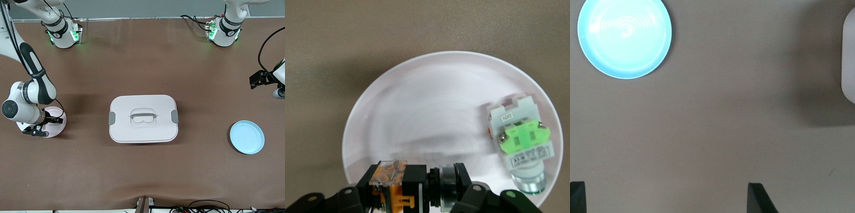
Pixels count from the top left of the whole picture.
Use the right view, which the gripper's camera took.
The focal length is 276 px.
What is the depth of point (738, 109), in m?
0.571
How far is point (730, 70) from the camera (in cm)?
55.4
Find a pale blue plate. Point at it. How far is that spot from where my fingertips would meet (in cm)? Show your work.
Where the fingertips would meet: at (666, 197), depth ≈ 16.4 cm
Pale blue plate: at (624, 29), depth ≈ 54.0 cm
Ahead = object depth − fingertip depth = 54.0 − 16.4 = 37.6 cm
Right of the fingertips ≈ -10.6 cm
Down from the fingertips ≈ -19.0 cm
Distance = √(ahead² + right² + down²) = √(37.6² + (-10.6)² + (-19.0)²) = 43.4 cm
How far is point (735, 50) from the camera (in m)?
0.545
